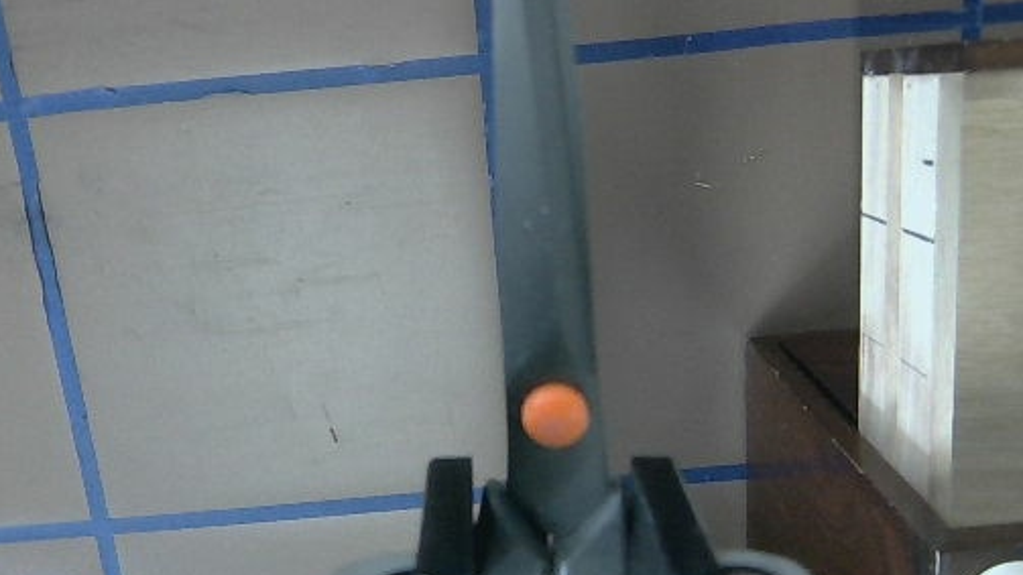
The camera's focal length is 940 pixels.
1. How far is the orange pivot from where the picture was taken (metres)?
approximately 0.142 meters
2. Can I get the width of the orange pivot (metres)?
approximately 0.010 meters
